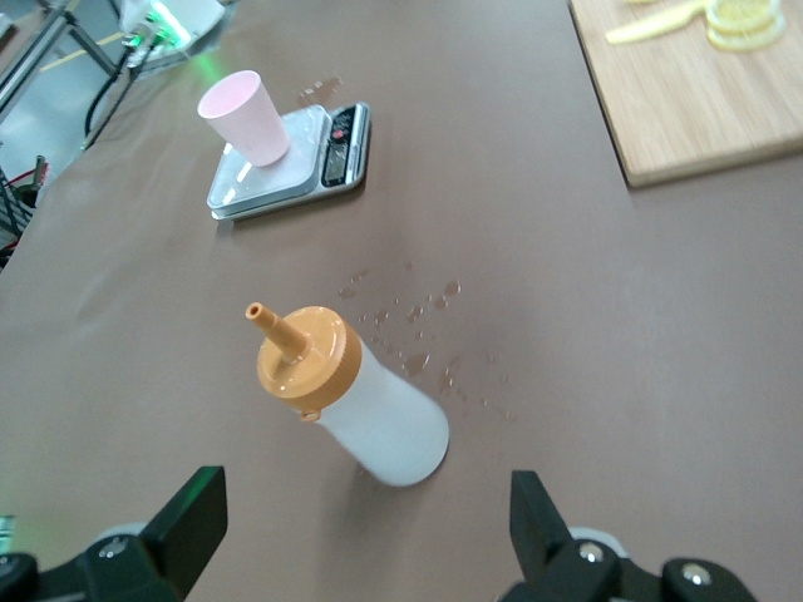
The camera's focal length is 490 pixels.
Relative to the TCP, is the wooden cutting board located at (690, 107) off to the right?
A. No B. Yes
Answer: B. Yes
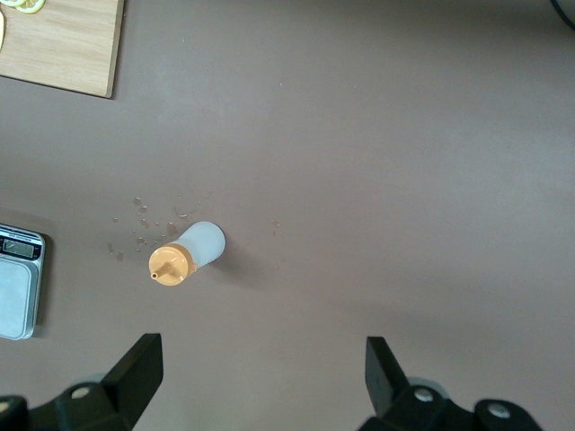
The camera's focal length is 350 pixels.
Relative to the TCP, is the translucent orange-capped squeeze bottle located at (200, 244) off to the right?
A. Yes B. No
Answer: B. No
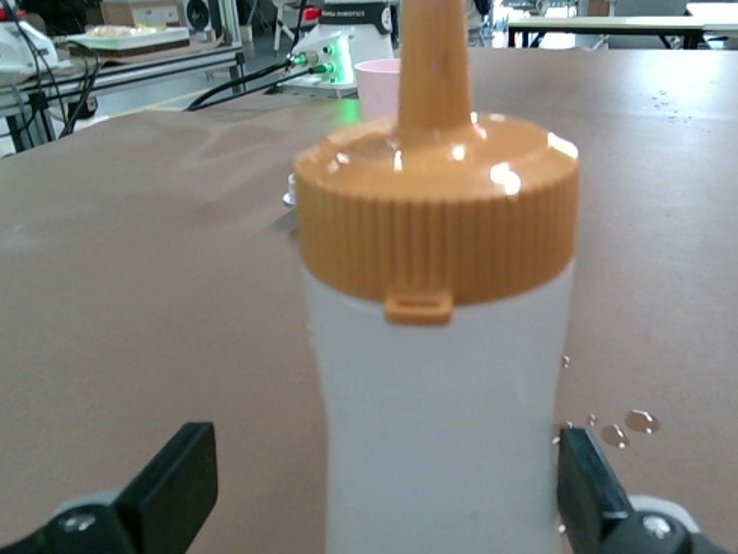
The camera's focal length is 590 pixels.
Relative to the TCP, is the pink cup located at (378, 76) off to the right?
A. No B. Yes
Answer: A. No
